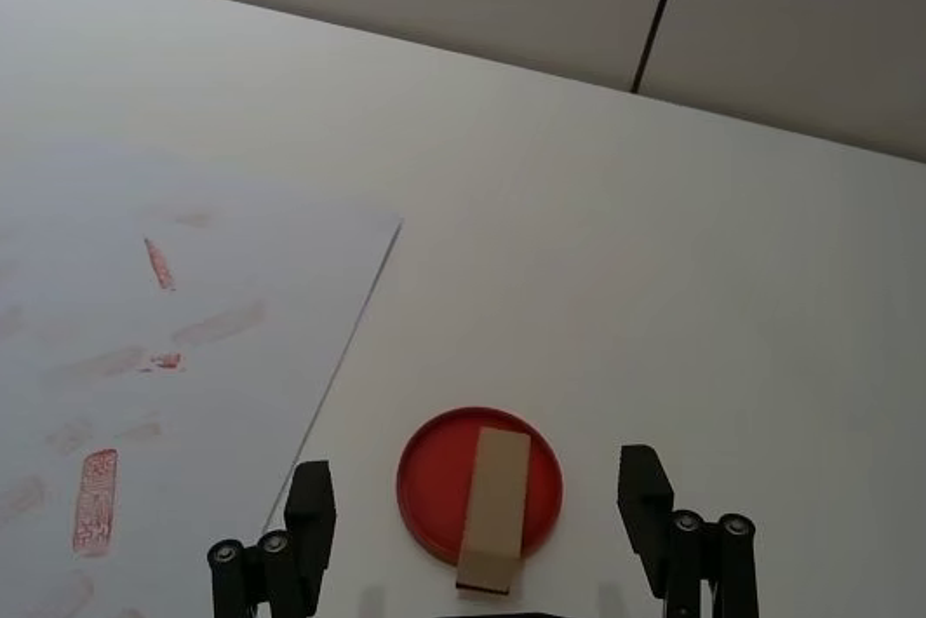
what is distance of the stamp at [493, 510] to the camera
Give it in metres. The distance from the camera to the stamp at [493, 510] is 0.221 m.
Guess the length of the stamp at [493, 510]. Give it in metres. The longest measurement of the stamp at [493, 510] is around 0.053 m.
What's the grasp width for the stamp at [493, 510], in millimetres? The stamp at [493, 510] is approximately 18 mm in width.
